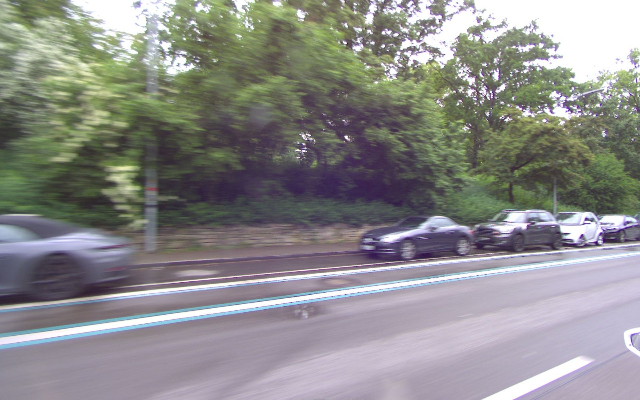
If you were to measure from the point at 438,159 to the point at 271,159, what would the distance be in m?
7.64

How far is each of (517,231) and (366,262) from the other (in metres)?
6.63

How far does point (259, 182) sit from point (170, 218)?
3.73m

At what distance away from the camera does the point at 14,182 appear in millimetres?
8357

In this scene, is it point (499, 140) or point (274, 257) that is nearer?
point (274, 257)

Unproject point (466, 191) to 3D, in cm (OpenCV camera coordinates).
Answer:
(913, -64, 2072)

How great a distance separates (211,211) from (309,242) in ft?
12.0

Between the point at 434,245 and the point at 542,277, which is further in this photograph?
the point at 434,245

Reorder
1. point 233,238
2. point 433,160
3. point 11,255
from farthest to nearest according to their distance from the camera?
point 433,160 > point 233,238 > point 11,255

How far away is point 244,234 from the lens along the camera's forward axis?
11452 mm

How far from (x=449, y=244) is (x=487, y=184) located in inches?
600

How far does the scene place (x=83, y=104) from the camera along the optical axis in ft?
31.0

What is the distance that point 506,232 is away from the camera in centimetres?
1210

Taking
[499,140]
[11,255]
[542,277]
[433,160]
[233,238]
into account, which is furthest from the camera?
[499,140]

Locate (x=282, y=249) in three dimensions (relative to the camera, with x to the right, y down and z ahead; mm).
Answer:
(-1243, 1410, 10126)

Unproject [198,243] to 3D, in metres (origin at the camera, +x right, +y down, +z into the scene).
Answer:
(-4.00, 1.26, 10.56)

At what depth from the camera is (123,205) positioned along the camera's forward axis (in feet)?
26.7

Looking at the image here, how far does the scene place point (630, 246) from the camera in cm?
1325

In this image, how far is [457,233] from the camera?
1067 cm

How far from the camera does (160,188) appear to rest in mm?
10245

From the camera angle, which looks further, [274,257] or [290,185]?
[290,185]

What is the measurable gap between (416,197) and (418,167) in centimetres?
134

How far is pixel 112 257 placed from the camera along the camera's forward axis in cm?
562
